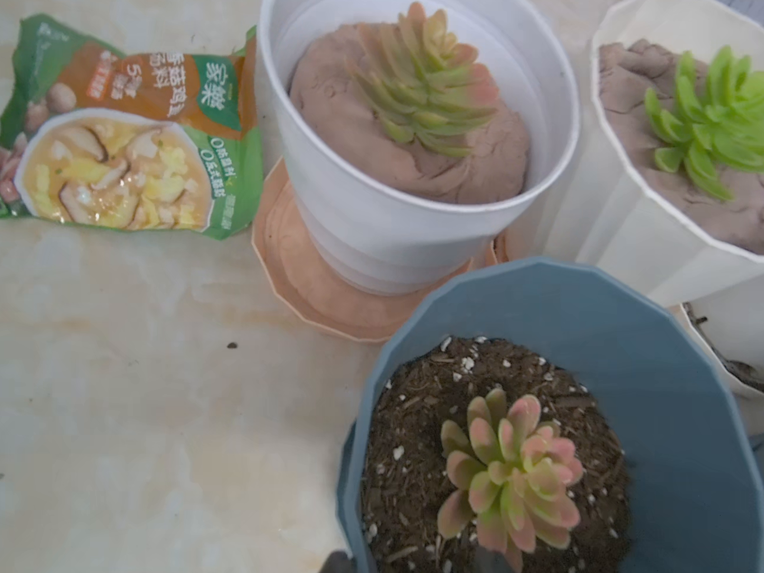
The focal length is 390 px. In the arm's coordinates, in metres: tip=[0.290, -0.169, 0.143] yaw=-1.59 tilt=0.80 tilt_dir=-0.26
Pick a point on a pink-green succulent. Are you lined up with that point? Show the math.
Pink-green succulent: pixel (511, 476)
Going straight down, the gripper lands at: (370, 531)
Offset right in the image ≈ 0.053 m
Offset up in the image ≈ 0.017 m
Image right, in the arm's axes = (cos(yaw), sin(yaw)) = (cos(-1.59), sin(-1.59)) = (-0.019, -1.000)
Image up, in the arm's axes = (-sin(yaw), cos(yaw)) = (1.000, -0.019)
Move = offset right × image right + offset up × image up = 0.053 × (-0.019, -1.000) + 0.017 × (1.000, -0.019) = (0.016, -0.053) m
Goal = tip + move = (0.290, -0.169) + (0.016, -0.053) = (0.306, -0.222) m
Length of the move = √(0.016² + (-0.053)²) = 0.055 m
Lined up (within 0.02 m)? 0.055 ≥ 0.02, so no
